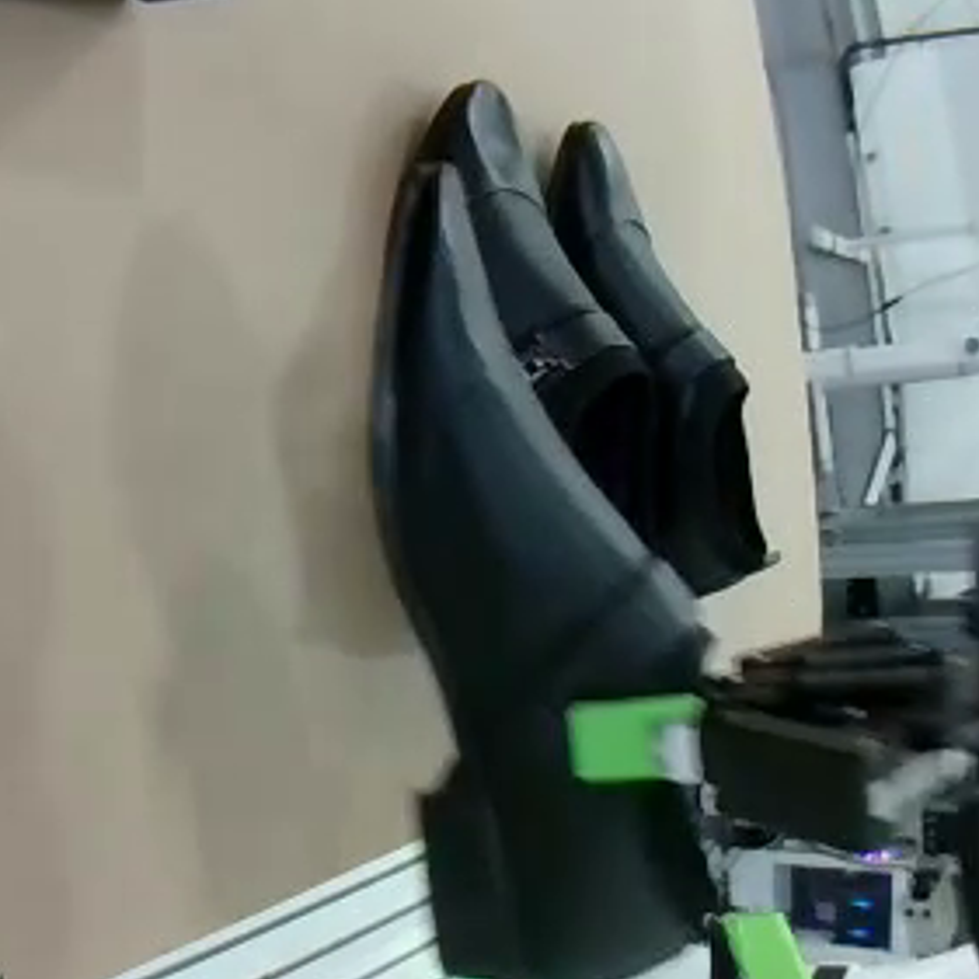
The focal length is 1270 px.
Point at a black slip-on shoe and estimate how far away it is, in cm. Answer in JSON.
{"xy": [580, 364], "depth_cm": 54.6}
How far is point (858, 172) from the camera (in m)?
3.925
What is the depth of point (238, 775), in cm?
50.8
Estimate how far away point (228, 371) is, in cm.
50.4
